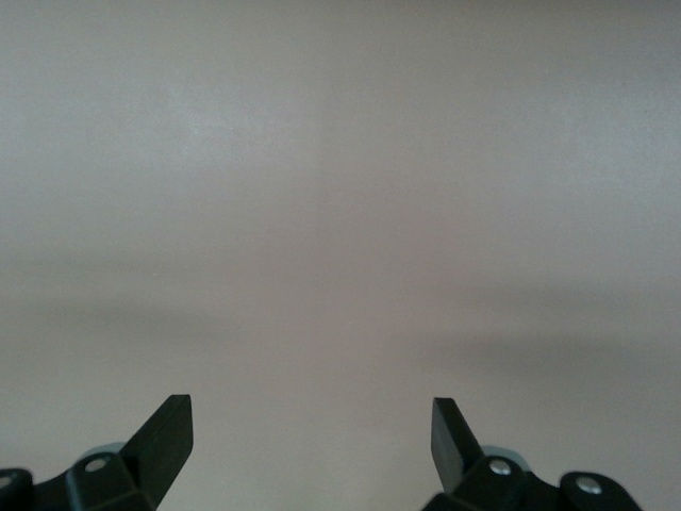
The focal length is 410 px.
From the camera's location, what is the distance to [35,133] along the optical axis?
1.793 feet

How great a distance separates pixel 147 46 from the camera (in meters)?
0.516

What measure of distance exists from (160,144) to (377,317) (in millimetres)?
365

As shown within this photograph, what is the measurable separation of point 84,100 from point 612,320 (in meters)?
0.742

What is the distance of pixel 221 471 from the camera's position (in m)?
0.610

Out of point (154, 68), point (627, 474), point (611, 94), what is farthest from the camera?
point (627, 474)

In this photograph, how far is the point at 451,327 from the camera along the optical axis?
0.543 m

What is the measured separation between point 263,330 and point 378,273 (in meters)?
0.177

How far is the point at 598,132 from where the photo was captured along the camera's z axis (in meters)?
0.488

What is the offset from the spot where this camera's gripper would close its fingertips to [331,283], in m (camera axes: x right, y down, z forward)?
(-0.005, -0.025, 0.383)

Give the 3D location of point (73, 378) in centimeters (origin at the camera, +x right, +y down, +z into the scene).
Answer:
(-39.9, 18.0, 60.4)

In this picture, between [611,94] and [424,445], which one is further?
[424,445]

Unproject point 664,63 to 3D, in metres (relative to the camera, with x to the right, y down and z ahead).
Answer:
(0.370, -0.223, 0.470)

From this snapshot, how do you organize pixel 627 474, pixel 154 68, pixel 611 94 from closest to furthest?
pixel 611 94
pixel 154 68
pixel 627 474

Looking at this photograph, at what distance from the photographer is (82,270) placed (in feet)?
1.884

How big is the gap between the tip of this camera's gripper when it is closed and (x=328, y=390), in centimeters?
42.8

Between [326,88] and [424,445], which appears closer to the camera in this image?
[326,88]

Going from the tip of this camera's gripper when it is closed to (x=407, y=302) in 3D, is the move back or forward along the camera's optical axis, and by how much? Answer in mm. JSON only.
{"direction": "forward", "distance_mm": 378}

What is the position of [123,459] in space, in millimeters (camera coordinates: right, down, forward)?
(-61, 56, 113)

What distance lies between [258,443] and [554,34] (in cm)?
65.8

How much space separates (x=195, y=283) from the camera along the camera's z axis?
1.848 feet

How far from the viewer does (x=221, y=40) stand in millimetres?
507

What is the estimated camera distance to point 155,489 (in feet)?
0.399

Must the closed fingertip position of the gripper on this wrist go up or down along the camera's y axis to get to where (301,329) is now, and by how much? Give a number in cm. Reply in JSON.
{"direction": "down", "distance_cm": 3.9}

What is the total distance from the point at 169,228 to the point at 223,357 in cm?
19.3

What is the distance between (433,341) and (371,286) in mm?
110
